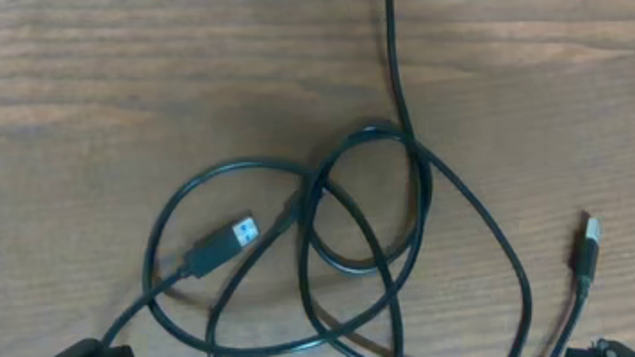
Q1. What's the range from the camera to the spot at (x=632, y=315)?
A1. roughly 30.4 cm

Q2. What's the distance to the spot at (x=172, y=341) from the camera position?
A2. roughly 29.7 cm

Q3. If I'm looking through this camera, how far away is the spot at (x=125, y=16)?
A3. roughly 34.6 cm

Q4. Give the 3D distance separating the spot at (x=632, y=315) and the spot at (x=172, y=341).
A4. roughly 24.3 cm

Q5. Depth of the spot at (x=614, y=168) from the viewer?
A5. roughly 32.6 cm

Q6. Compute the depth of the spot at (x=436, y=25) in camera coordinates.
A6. roughly 34.9 cm

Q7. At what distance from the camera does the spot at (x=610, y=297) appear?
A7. roughly 30.6 cm

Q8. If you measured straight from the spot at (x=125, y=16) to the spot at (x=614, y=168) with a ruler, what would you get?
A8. roughly 29.9 cm

